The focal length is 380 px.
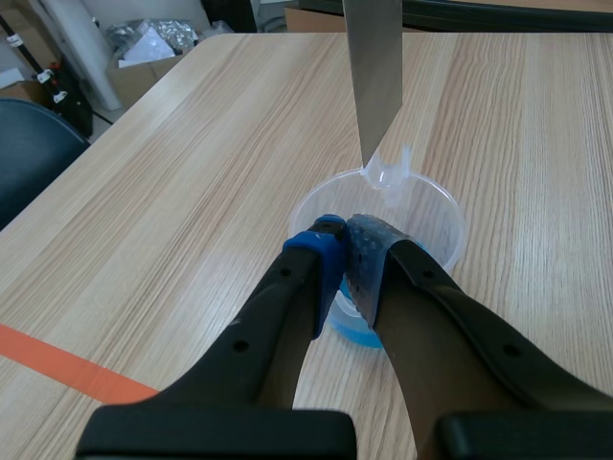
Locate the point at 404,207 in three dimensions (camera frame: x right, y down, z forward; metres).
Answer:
(0.058, -0.018, 0.230)

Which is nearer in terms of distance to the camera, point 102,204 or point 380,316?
point 380,316

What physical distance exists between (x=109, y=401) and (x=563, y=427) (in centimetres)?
28.4

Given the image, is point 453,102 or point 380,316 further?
point 453,102

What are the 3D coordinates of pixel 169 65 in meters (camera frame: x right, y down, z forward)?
(-0.742, -0.903, 1.971)

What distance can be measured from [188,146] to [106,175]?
0.10 meters

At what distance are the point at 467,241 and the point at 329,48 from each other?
1.228ft

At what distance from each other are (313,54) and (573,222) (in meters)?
0.40

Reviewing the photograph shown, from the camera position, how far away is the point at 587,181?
309mm

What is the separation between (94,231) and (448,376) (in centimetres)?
37.9

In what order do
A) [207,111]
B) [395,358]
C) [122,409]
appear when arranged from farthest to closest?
[207,111], [395,358], [122,409]

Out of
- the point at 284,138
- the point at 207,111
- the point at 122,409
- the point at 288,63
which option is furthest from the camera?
the point at 288,63

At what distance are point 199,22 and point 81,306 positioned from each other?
2.30 meters

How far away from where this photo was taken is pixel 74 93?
1942mm

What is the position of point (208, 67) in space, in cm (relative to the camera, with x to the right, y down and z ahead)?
(-15.1, -25.2, 55.7)

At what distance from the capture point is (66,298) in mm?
321

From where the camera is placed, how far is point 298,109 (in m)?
0.45

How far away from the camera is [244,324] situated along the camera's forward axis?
2.96 inches

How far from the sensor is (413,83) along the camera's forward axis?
44.3 centimetres

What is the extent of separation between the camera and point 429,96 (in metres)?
0.42

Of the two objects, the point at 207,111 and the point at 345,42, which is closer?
the point at 207,111

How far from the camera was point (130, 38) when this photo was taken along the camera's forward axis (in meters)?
2.05

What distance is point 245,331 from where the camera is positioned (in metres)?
0.07
